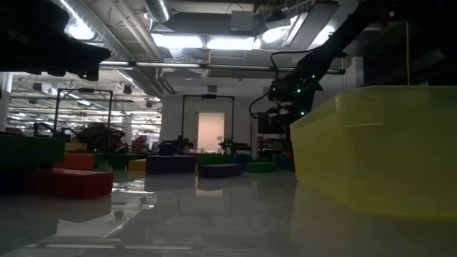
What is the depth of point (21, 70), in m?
0.371
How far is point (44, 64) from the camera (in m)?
0.362
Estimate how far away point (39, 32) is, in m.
0.340
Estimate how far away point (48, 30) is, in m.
0.335
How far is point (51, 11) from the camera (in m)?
0.365
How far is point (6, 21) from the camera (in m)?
0.281
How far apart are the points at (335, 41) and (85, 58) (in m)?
0.549
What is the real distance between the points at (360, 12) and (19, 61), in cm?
65.2
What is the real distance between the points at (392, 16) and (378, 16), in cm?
3.1
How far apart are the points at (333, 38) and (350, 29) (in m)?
0.042
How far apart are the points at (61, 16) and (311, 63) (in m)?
0.545
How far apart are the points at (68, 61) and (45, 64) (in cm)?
4.5
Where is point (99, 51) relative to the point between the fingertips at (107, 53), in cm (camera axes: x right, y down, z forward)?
-0.9, -0.1, -0.6
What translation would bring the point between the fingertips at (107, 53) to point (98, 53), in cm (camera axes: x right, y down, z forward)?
-1.1, 0.3, -0.6
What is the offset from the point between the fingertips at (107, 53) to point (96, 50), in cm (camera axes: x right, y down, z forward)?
-1.4, -0.2, -0.7
